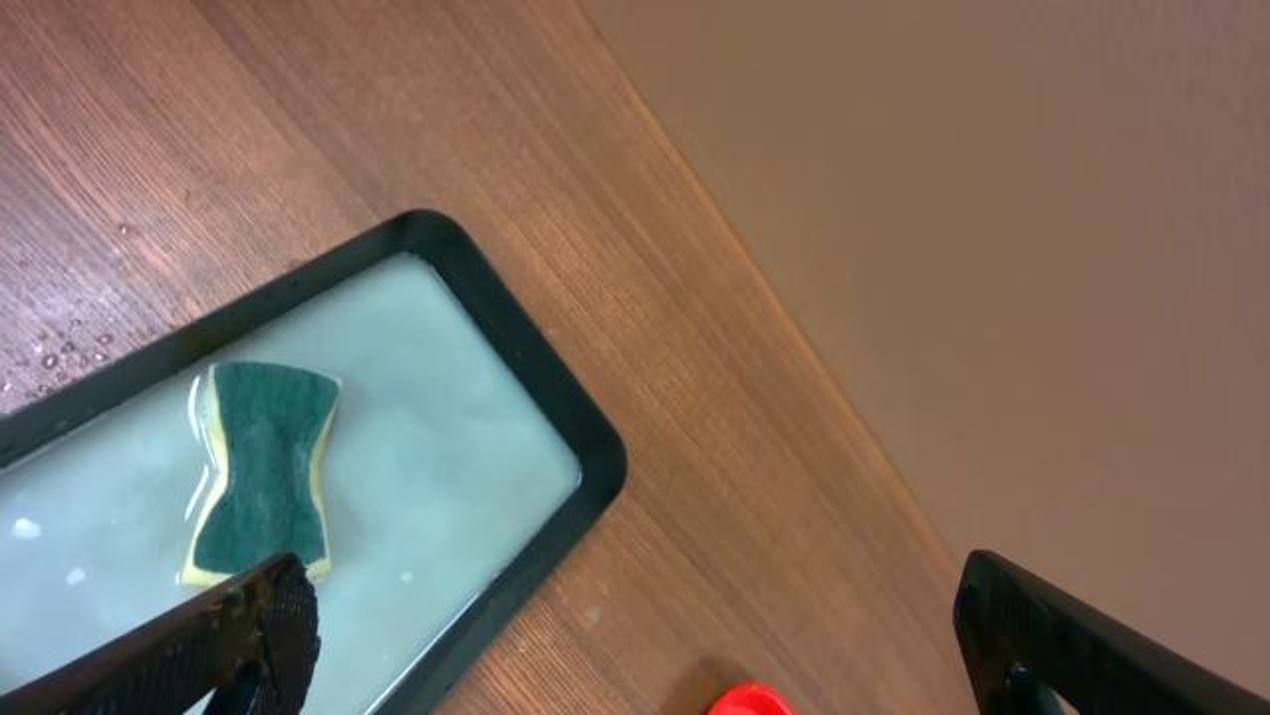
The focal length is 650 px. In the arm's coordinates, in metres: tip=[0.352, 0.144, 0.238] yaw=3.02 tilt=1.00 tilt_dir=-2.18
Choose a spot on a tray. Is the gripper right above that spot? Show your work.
Tray: pixel (64, 424)
Going straight down, the gripper lands at: (300, 606)
Error right in the picture ≈ -0.098 m
Error up in the picture ≈ 0.065 m
Picture right, in the arm's axes = (cos(yaw), sin(yaw)) = (cos(3.02), sin(3.02)) = (-0.993, 0.121)
Picture up, in the arm's axes = (-sin(yaw), cos(yaw)) = (-0.121, -0.993)
Move = error right × picture right + error up × picture up = -0.098 × (-0.993, 0.121) + 0.065 × (-0.121, -0.993) = (0.089, -0.076) m
New position = tip + move = (0.352, 0.144) + (0.089, -0.076) = (0.441, 0.068) m
Length of the move = √(0.089² + (-0.076)²) = 0.117 m
Lined up (within 0.02 m)? 0.117 ≥ 0.02, so no
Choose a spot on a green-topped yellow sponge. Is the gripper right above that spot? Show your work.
Green-topped yellow sponge: pixel (270, 400)
Going straight down, the gripper lands at: (300, 606)
Error right in the picture ≈ -0.032 m
Error up in the picture ≈ 0.082 m
Picture right, in the arm's axes = (cos(yaw), sin(yaw)) = (cos(3.02), sin(3.02)) = (-0.993, 0.121)
Picture up, in the arm's axes = (-sin(yaw), cos(yaw)) = (-0.121, -0.993)
Move = error right × picture right + error up × picture up = -0.032 × (-0.993, 0.121) + 0.082 × (-0.121, -0.993) = (0.022, -0.085) m
New position = tip + move = (0.352, 0.144) + (0.022, -0.085) = (0.374, 0.059) m
Length of the move = √(0.022² + (-0.085)²) = 0.088 m
Lined up (within 0.02 m)? 0.088 ≥ 0.02, so no
